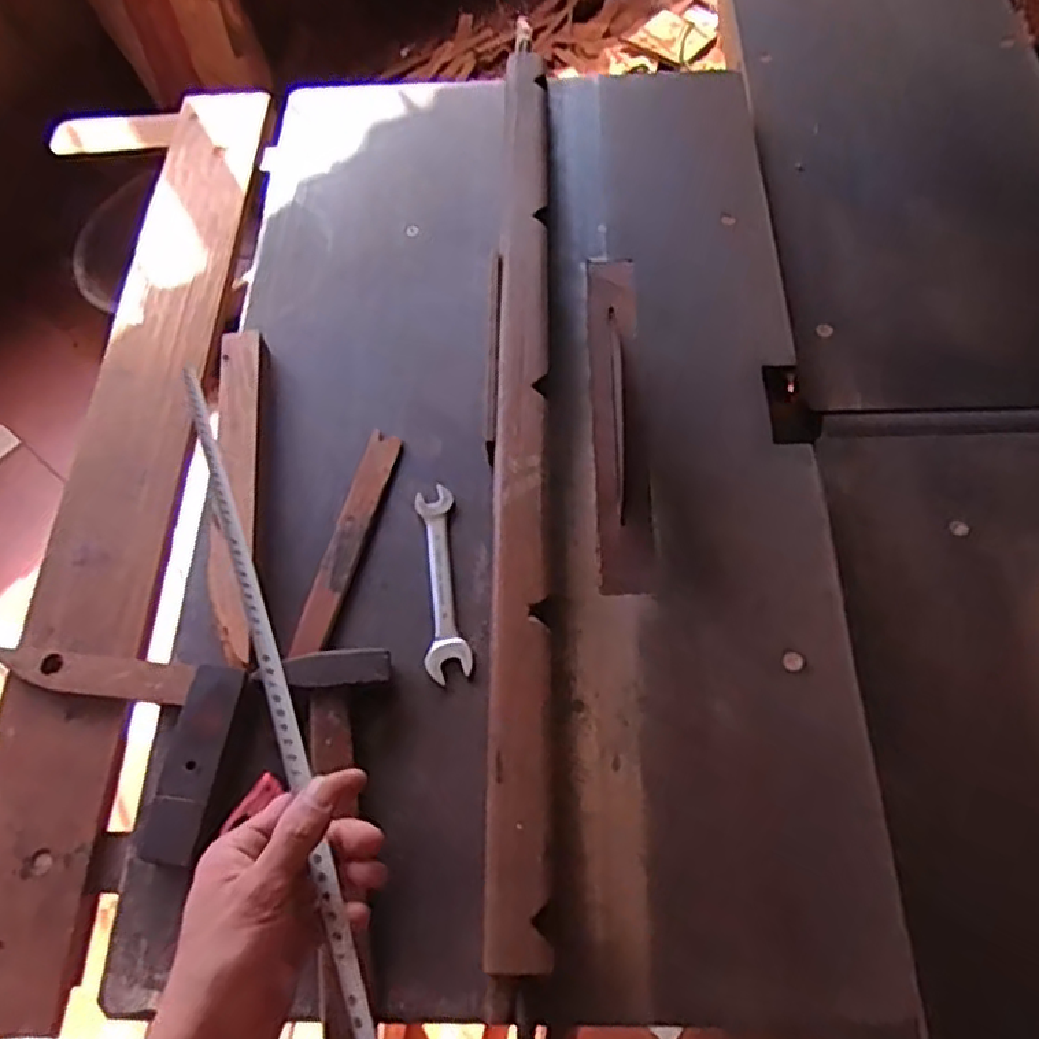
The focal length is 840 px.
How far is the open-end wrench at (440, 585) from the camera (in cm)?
64.2
